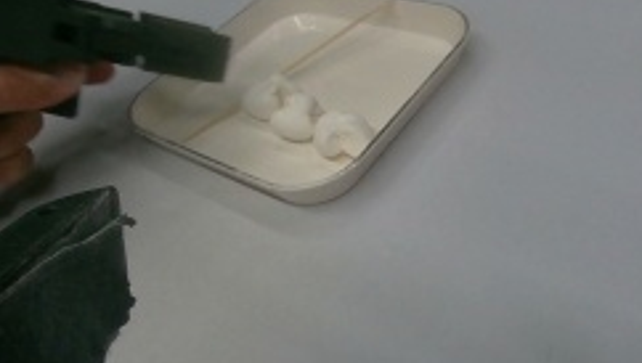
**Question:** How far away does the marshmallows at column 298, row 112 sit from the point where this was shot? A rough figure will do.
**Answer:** 286 millimeters.

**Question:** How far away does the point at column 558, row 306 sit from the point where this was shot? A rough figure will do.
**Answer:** 196 millimeters.

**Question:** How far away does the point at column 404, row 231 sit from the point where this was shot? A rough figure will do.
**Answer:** 236 millimeters.

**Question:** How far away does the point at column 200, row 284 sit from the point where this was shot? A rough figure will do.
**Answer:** 244 millimeters.

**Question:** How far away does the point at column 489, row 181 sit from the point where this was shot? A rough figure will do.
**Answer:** 243 millimeters.

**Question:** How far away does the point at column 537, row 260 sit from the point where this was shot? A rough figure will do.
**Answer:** 211 millimeters.

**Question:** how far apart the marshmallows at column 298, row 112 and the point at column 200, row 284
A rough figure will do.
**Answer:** 96 millimeters.

